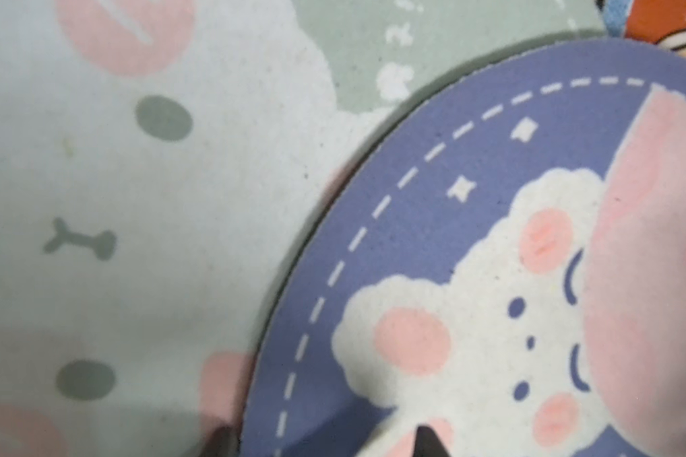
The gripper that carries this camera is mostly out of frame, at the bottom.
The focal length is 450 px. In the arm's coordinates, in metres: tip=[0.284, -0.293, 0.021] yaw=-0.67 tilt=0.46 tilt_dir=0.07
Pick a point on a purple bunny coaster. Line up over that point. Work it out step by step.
Purple bunny coaster: at (515, 327)
Spot straight below the gripper: (333, 432)
Error right in the image ≈ 0.048 m
Error up in the image ≈ 0.016 m
Image right, in the arm's axes = (cos(yaw), sin(yaw)) = (cos(-0.67), sin(-0.67)) = (0.784, -0.621)
Image up, in the arm's axes = (-sin(yaw), cos(yaw)) = (0.621, 0.784)
Move = error right × image right + error up × image up = 0.048 × (0.784, -0.621) + 0.016 × (0.621, 0.784) = (0.048, -0.017) m
New position = tip + move = (0.284, -0.293) + (0.048, -0.017) = (0.332, -0.310) m
Length of the move = √(0.048² + (-0.017)²) = 0.051 m
Lined up to begin with (within 0.02 m)? 0.051 ≥ 0.02, so no
